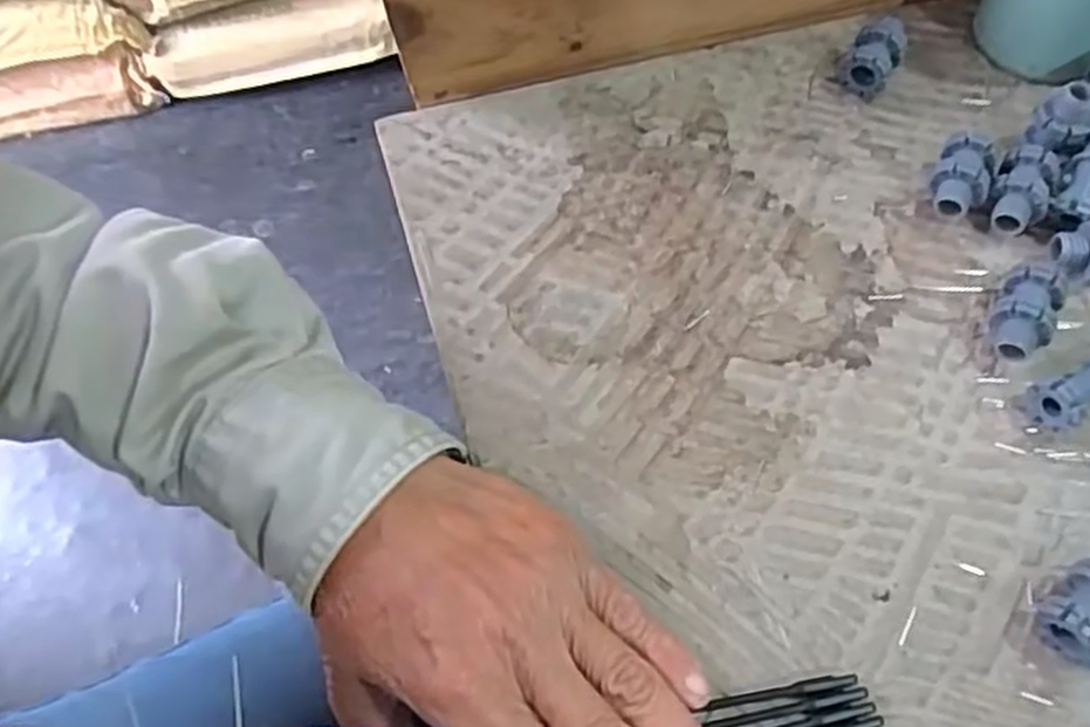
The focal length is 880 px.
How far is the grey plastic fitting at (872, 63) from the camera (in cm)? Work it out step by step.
Endpoints: (899, 18), (847, 90)
Actual size ≈ 4.2 cm
Apparent size = √((899 − 847)² + (90 − 18)²) = 89 px
Distance = focal length × actual size / apparent size = 880 × 4.2 / 89 = 41.5 cm
